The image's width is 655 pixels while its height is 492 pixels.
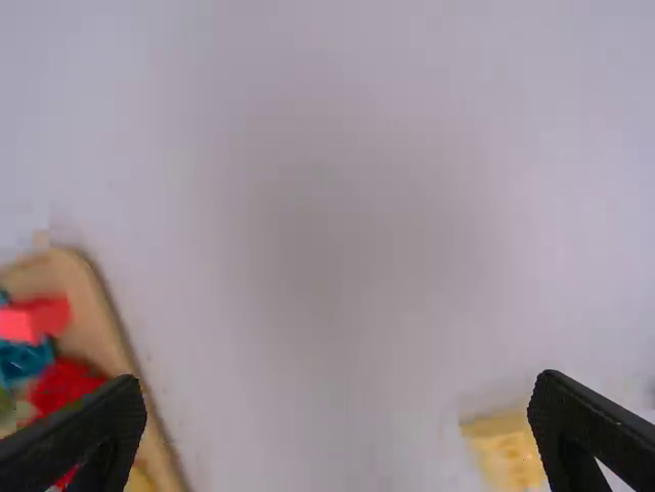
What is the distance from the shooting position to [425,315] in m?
0.22

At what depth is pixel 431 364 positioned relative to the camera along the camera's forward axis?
228 mm

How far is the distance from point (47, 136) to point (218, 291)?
0.525 feet

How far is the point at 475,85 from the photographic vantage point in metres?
0.20

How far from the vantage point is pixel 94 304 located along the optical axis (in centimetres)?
27.1

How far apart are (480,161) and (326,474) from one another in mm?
215

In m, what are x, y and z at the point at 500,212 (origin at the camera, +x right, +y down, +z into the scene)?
(0.084, -0.019, 0.204)

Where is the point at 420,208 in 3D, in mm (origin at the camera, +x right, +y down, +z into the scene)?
(45, -22, 214)

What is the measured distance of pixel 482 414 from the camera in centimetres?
22.5

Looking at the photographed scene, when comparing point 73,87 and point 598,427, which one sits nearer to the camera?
point 598,427

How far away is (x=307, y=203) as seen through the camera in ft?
0.75

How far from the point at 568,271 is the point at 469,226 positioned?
0.05 metres

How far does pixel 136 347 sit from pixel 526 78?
0.29 metres

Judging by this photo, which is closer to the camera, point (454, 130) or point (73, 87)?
point (454, 130)

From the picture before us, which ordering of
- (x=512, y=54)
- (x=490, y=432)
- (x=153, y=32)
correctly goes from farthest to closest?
(x=153, y=32) → (x=490, y=432) → (x=512, y=54)

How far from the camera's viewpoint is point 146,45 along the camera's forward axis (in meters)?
0.24

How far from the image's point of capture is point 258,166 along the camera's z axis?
23.4 centimetres

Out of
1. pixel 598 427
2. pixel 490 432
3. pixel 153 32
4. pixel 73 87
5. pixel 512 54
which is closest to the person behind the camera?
pixel 598 427

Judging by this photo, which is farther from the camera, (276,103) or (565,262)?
(276,103)

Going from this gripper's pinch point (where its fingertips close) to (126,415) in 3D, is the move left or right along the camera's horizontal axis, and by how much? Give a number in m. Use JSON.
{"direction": "left", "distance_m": 0.047}

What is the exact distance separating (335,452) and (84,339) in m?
0.20

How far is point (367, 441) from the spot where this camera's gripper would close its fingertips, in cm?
17.5

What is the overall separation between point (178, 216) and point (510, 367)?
216 millimetres

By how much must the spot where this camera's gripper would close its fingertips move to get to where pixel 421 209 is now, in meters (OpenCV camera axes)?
(0.045, -0.056, 0.120)

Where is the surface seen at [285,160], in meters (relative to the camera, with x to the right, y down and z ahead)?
(-0.029, -0.051, 0.229)

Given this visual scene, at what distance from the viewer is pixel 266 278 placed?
245mm

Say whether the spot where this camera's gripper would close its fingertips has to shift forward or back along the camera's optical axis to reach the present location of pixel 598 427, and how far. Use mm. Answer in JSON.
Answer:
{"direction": "back", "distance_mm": 24}
